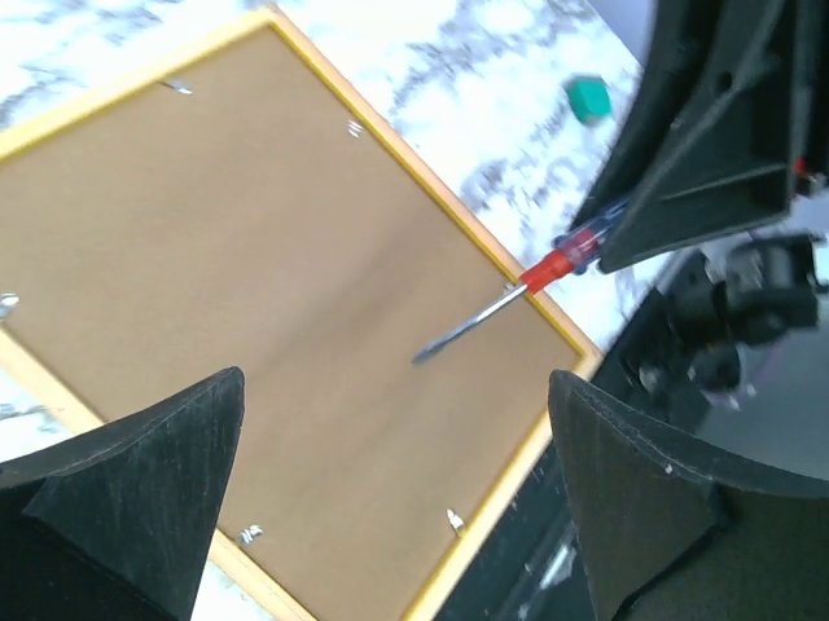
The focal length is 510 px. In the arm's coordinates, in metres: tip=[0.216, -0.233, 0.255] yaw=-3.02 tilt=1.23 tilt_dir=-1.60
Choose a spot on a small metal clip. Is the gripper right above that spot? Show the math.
Small metal clip: at (251, 531)
Spot straight below the gripper: (277, 442)
Error right in the image ≈ -0.012 m
Error up in the image ≈ -0.057 m
Image right, in the arm's axes = (cos(yaw), sin(yaw)) = (cos(-3.02), sin(-3.02)) = (-0.993, -0.121)
Image up, in the arm's axes = (-sin(yaw), cos(yaw)) = (0.121, -0.993)
Move = error right · image right + error up · image up = -0.012 · (-0.993, -0.121) + (-0.057) · (0.121, -0.993) = (0.005, 0.058) m
Goal = tip + move = (0.216, -0.233) + (0.005, 0.058) = (0.221, -0.175) m
Length of the move = √(0.005² + 0.058²) = 0.058 m
Lined up (within 0.02 m)? 0.058 ≥ 0.02, so no
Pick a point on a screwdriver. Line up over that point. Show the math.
Screwdriver: at (574, 252)
Spot straight below the gripper: (277, 442)
Error right in the image ≈ 0.090 m
Error up in the image ≈ 0.069 m
Image right, in the arm's axes = (cos(yaw), sin(yaw)) = (cos(-3.02), sin(-3.02)) = (-0.993, -0.121)
Image up, in the arm's axes = (-sin(yaw), cos(yaw)) = (0.121, -0.993)
Move = error right · image right + error up · image up = 0.090 · (-0.993, -0.121) + 0.069 · (0.121, -0.993) = (-0.081, -0.079) m
Goal = tip + move = (0.216, -0.233) + (-0.081, -0.079) = (0.135, -0.312) m
Length of the move = √((-0.081)² + (-0.079)²) = 0.113 m
Lined up before the move (within 0.02 m)? 0.113 ≥ 0.02, so no
